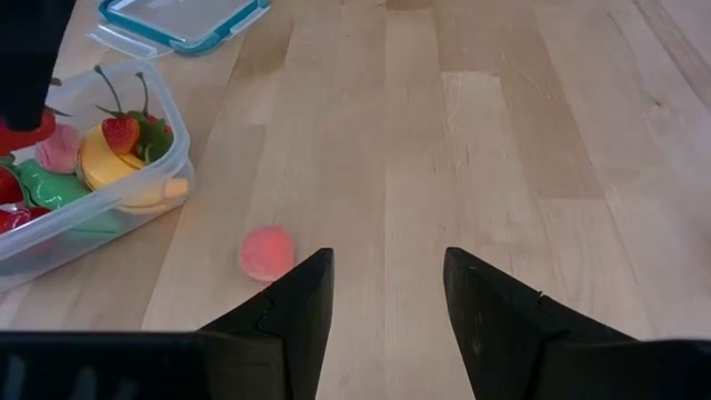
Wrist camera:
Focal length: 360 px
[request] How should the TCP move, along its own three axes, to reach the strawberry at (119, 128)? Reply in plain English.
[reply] 167 millimetres to the left, 22 millimetres up and 139 millimetres forward to reach the strawberry at (119, 128).
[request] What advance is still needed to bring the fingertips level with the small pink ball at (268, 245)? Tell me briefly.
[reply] Roughly 87 millimetres.
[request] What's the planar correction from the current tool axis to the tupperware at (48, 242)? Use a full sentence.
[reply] Move the gripper 188 millimetres to the left and 35 millimetres down.
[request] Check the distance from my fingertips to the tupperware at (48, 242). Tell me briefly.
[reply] 210 millimetres from the fingertips.
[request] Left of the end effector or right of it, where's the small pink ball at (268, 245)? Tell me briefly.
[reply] Going by the photo, left.
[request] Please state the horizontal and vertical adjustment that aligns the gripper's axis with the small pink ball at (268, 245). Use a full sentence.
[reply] The gripper should go 62 millimetres to the left and 36 millimetres down.
